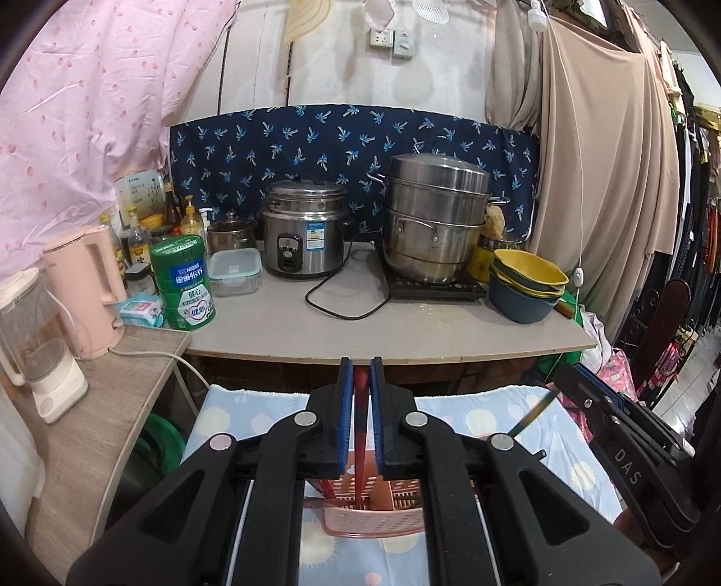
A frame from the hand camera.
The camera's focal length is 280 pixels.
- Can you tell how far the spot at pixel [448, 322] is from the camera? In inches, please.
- 25.6 inches
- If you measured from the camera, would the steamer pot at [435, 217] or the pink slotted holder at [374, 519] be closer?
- the pink slotted holder
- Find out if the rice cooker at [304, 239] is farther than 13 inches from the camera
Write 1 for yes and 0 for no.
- 1
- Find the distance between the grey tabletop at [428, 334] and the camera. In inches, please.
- 23.7 inches
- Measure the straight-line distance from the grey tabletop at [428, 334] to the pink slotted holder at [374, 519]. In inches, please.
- 17.9 inches
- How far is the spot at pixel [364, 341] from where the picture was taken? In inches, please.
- 22.1 inches
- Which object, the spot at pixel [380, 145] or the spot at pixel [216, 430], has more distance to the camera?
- the spot at pixel [380, 145]
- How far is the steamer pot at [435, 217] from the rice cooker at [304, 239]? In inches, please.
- 13.2 inches
